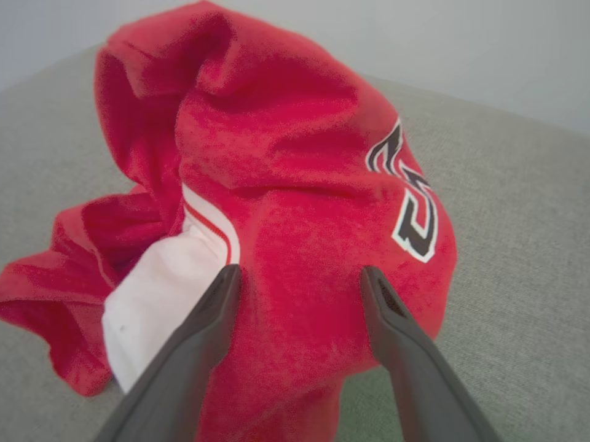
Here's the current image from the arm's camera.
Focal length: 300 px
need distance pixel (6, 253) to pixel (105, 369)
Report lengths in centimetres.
13.6 cm
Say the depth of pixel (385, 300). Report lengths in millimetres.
89 mm
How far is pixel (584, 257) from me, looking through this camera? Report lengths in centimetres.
18.4 cm
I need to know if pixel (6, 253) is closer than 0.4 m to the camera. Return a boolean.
true
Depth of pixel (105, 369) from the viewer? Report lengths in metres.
0.148 m
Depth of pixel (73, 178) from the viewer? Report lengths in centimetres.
24.6 cm
